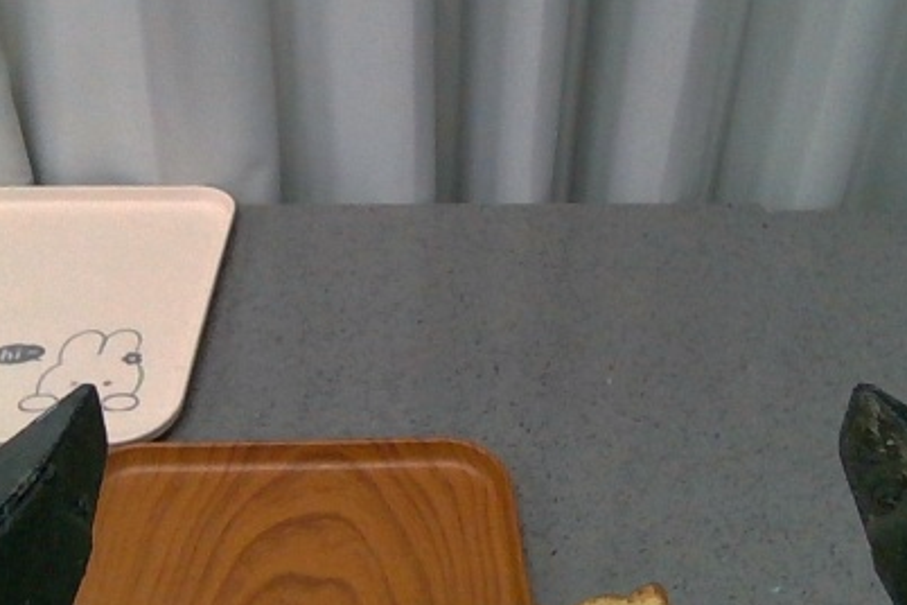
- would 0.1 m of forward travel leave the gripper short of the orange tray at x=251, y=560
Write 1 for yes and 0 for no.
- 1
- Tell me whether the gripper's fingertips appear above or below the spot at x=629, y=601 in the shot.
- above
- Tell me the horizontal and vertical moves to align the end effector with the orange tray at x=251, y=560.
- 0.069 m left, 0.284 m down
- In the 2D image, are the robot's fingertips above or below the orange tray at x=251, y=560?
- above
